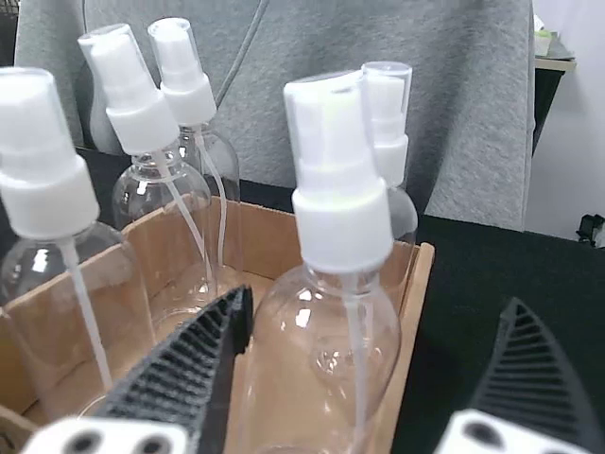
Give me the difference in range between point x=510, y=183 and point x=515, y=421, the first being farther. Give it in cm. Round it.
27cm
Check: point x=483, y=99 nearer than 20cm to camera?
No
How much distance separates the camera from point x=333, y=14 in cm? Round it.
35cm
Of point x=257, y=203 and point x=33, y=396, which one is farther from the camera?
Point x=257, y=203
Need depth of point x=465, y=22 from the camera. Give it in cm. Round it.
33cm
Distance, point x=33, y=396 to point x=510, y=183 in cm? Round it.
35cm
